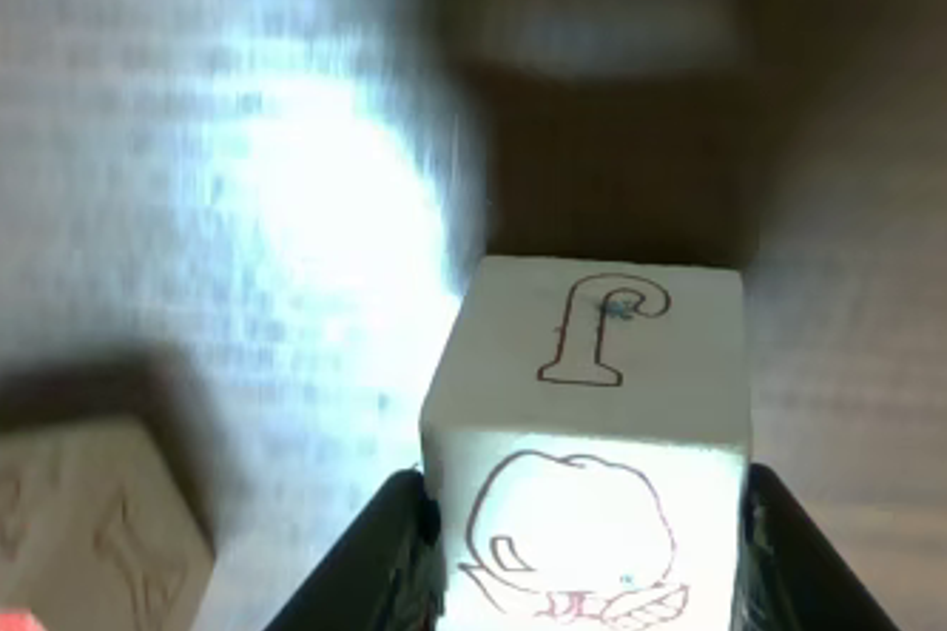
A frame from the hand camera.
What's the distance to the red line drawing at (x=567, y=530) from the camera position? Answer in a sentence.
Seen from the camera, the red line drawing at (x=567, y=530) lies at a depth of 8.5 centimeters.
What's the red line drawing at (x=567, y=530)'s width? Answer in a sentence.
The estimated width of the red line drawing at (x=567, y=530) is 1.9 centimeters.
